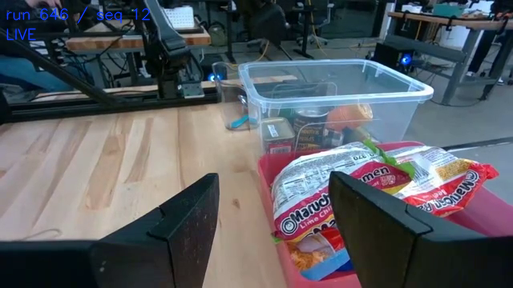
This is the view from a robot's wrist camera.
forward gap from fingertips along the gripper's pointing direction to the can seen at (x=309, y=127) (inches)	10
